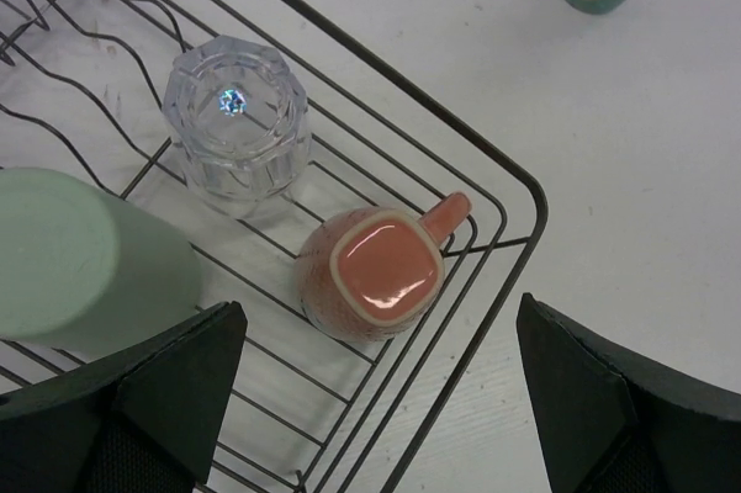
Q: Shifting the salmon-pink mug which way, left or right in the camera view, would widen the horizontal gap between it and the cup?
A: right
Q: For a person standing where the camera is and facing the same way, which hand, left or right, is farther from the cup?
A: right
